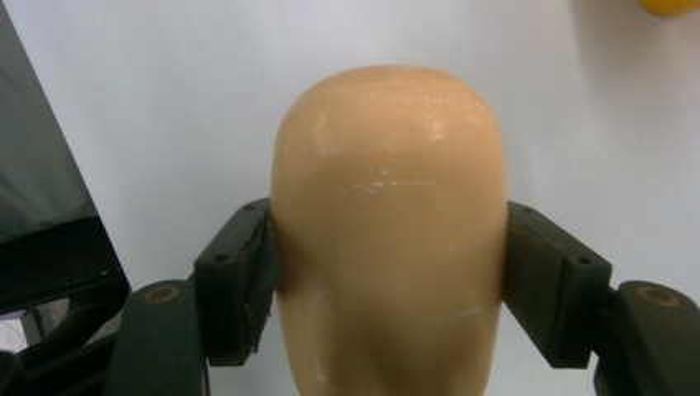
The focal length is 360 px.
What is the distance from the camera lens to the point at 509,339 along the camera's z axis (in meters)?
0.15

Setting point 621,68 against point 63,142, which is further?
point 63,142

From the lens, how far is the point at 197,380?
0.05m

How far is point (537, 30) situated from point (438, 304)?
106 mm

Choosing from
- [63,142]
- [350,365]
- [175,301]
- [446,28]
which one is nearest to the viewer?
[175,301]

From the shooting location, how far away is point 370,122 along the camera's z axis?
7.4 centimetres

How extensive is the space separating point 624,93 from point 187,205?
17.0 cm

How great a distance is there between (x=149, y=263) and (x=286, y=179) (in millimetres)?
94

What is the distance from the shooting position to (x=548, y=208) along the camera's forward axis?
0.14m

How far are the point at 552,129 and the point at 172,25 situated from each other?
0.14m

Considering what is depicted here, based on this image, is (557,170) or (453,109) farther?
(557,170)

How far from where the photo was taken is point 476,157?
78 mm

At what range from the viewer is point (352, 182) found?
7.5cm

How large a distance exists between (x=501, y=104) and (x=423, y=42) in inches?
1.45

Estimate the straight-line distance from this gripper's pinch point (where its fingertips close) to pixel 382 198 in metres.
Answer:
0.04

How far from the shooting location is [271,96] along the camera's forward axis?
129 millimetres

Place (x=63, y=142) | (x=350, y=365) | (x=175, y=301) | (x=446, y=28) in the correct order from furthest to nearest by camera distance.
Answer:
(x=63, y=142) → (x=446, y=28) → (x=350, y=365) → (x=175, y=301)

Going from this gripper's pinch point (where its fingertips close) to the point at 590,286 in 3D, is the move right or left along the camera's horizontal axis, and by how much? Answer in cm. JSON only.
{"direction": "right", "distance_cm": 3.7}

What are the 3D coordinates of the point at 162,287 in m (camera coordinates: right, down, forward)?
(-0.035, 0.017, 0.067)

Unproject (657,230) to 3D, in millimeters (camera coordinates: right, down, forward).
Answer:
(126, 13, 145)

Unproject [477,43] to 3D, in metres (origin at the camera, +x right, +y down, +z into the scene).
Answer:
(0.046, -0.055, 0.127)

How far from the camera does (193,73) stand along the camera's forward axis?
0.13 m

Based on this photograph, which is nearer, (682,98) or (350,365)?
(350,365)

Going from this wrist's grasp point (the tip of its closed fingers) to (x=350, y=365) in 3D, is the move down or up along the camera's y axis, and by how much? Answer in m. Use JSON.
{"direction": "down", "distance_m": 0.033}

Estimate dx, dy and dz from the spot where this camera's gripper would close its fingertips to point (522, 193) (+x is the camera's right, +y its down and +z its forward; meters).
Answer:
(0.059, -0.008, 0.028)

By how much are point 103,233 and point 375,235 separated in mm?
284

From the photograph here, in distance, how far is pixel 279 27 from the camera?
0.12 metres
